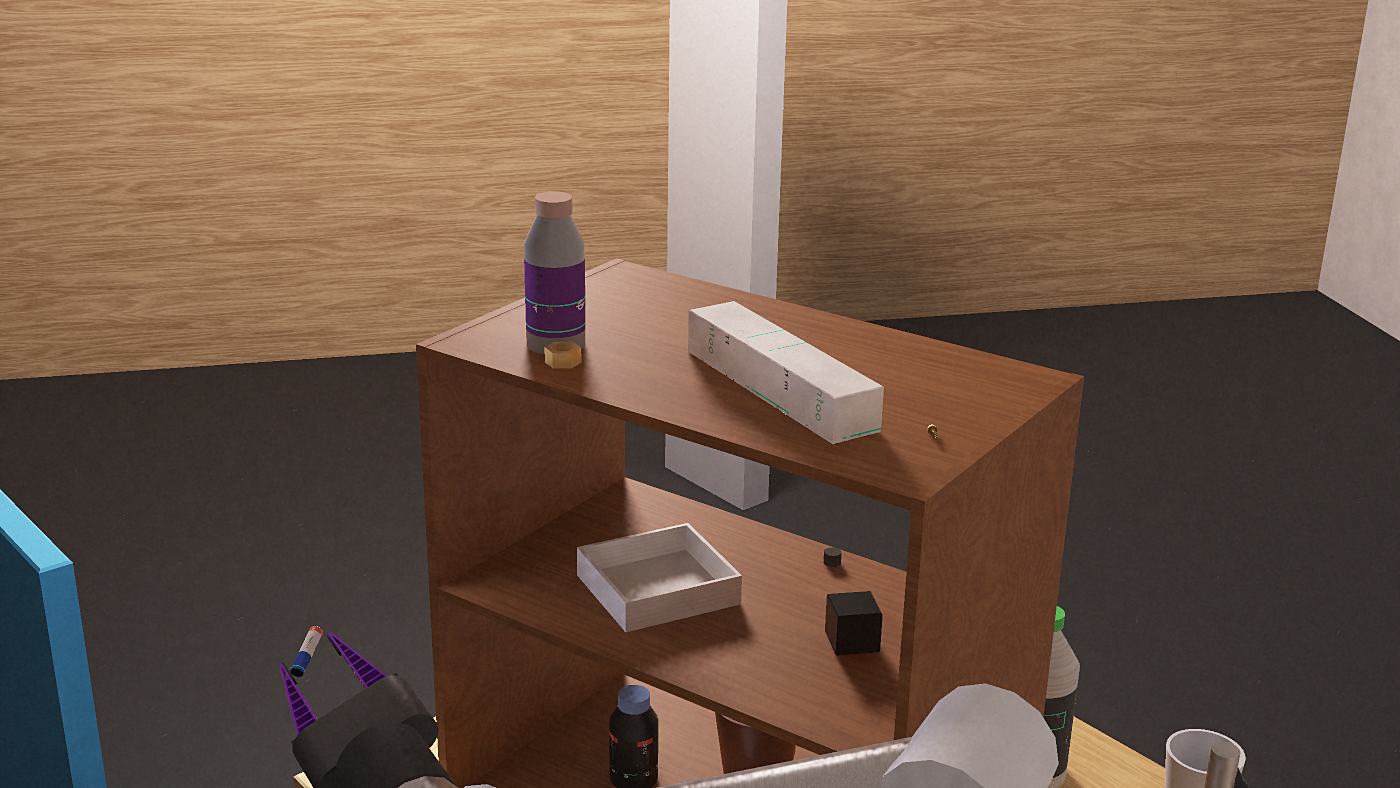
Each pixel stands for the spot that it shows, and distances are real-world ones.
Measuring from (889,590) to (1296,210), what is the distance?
4356 mm

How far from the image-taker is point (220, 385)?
4.670m

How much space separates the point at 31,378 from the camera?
4692mm

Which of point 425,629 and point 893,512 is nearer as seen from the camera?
point 425,629

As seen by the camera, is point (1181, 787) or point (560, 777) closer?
point (1181, 787)

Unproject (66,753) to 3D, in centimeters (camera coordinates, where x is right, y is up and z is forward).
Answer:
(-89.5, -50.8, 237.2)

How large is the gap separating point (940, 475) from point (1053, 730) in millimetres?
507

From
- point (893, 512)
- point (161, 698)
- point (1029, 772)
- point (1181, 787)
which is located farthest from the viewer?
point (893, 512)

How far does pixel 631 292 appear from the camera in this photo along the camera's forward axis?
1.520 m

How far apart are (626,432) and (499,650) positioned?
285.5cm

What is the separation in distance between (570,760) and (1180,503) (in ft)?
9.195

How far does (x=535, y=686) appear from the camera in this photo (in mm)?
1650

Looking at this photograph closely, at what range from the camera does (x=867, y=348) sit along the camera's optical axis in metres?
1.406

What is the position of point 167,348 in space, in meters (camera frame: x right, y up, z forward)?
(-1.506, 0.129, 4.751)

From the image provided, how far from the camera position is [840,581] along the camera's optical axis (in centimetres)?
150.7

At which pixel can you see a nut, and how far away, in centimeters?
(562, 355), 134.9 centimeters

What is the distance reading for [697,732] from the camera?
1.683m

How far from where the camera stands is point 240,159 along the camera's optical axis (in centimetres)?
458.8
